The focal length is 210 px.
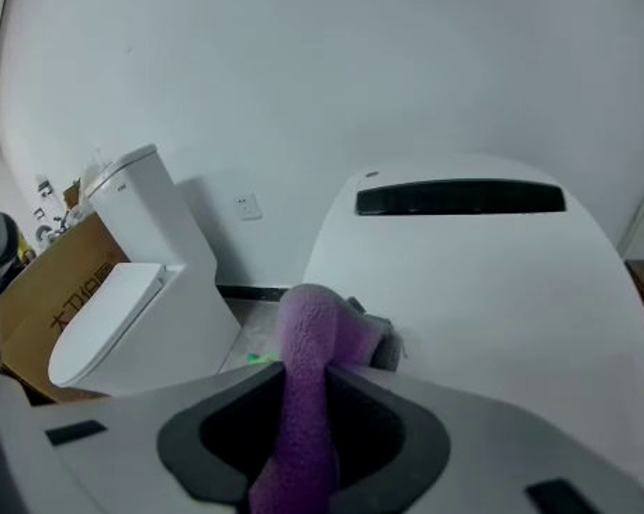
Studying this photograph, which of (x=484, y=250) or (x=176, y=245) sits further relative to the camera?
(x=176, y=245)

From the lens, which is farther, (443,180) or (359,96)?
(359,96)

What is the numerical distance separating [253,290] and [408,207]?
2.526 feet

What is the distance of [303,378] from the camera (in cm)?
9.5

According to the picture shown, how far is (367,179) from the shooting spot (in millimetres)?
330

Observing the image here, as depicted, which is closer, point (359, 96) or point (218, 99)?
point (359, 96)

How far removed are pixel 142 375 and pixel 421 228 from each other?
2.247 ft

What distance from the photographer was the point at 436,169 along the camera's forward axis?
0.984ft

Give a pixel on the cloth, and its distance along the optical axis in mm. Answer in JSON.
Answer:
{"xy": [305, 431], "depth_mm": 84}

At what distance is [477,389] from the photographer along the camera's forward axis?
0.416 ft

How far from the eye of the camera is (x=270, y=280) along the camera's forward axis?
2.658 feet

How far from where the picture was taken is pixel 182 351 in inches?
20.93

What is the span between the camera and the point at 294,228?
623 millimetres

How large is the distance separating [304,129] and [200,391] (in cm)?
50.5

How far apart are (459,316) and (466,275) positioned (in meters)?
0.04

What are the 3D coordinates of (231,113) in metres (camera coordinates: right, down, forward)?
(-0.217, -0.358, 0.439)

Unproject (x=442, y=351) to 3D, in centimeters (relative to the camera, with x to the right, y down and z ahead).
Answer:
(9.8, 7.6, 15.3)

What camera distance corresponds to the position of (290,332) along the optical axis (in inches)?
4.18

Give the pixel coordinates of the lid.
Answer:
(527, 312)
